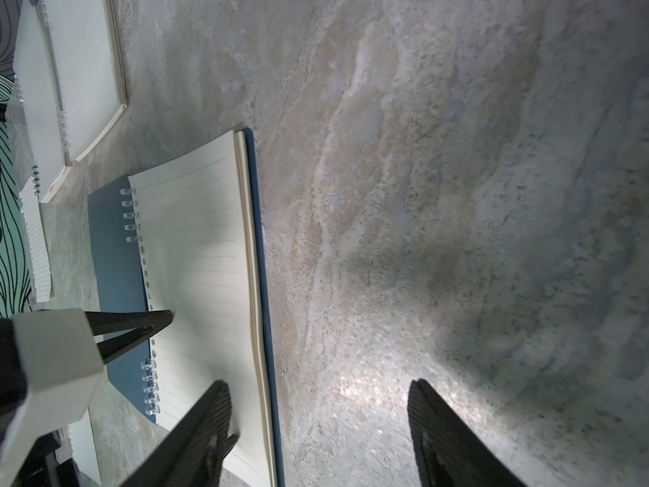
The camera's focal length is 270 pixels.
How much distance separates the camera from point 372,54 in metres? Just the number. 0.120
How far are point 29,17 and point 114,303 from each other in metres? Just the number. 0.401
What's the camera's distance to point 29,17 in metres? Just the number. 0.354
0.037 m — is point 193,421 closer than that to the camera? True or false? false
